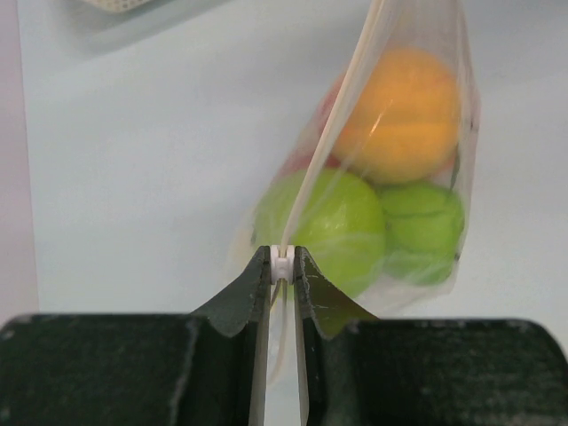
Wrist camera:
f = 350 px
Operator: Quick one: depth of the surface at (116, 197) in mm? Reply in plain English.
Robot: 435 millimetres.
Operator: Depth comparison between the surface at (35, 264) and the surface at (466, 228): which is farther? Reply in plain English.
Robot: The surface at (35, 264), it's more distant.
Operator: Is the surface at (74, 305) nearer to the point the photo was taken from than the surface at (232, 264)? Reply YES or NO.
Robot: NO.
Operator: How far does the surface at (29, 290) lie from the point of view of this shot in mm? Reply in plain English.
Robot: It's roughly 455 millimetres from the lens.
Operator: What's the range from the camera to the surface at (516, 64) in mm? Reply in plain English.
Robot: I'd say 310 millimetres.
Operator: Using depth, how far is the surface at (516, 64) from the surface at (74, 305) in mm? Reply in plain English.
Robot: ~560 millimetres
